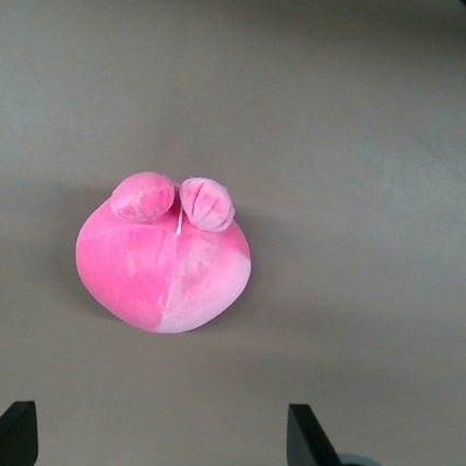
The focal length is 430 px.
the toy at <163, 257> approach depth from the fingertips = 24.3 cm
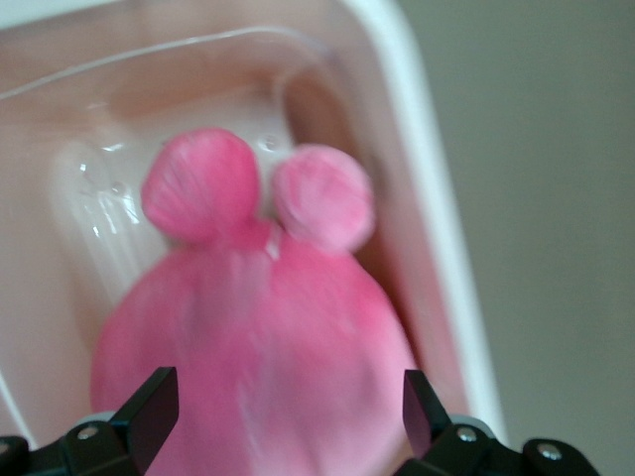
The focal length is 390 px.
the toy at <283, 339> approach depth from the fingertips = 2.6 cm
